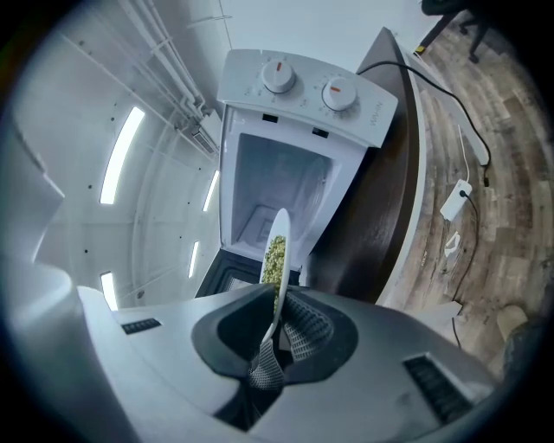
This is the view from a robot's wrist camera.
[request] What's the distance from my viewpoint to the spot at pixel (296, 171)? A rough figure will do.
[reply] Approx. 0.5 metres
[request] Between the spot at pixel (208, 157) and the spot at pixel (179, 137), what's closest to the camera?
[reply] The spot at pixel (179, 137)
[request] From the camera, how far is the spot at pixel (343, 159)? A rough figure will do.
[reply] Approx. 0.2 metres
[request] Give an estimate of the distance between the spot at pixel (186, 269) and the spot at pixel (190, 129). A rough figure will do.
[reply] Approx. 4.3 metres
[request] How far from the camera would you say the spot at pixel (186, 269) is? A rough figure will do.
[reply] Approx. 3.9 metres
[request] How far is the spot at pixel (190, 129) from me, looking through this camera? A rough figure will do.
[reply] Approx. 2.1 metres
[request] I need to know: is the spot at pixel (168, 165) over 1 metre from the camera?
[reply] Yes
